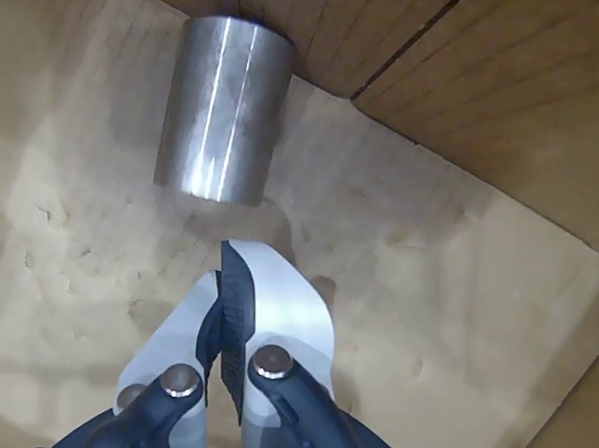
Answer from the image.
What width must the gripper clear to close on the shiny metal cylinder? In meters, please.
0.037 metres
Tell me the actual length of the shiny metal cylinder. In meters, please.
0.053 metres
